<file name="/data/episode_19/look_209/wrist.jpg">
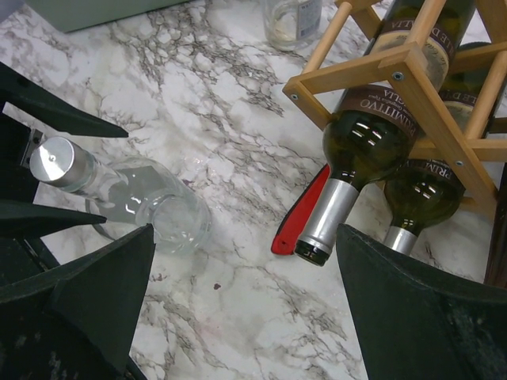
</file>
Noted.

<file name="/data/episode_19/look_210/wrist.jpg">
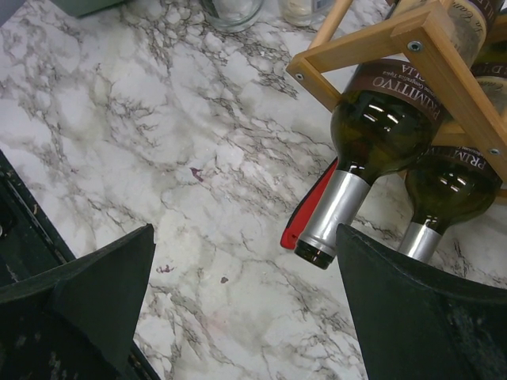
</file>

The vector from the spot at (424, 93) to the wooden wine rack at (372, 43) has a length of 48 mm.
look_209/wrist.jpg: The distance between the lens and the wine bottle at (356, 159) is 248 mm.
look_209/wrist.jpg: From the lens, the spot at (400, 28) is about 263 mm away.
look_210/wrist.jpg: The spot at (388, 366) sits 91 mm from the camera.
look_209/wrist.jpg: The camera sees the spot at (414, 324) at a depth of 75 mm.
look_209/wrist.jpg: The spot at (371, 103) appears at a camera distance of 242 mm.
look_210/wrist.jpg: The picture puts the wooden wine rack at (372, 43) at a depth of 188 mm.
